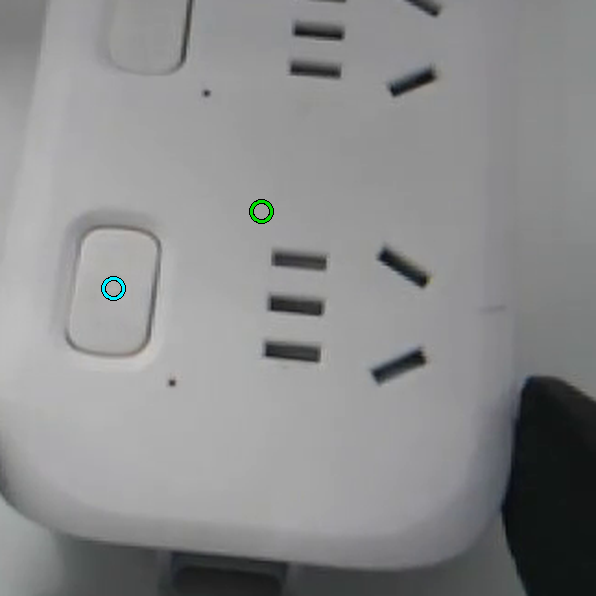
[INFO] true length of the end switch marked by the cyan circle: 15 mm.
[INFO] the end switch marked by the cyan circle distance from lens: 108 mm.
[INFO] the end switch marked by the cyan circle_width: 10 mm.
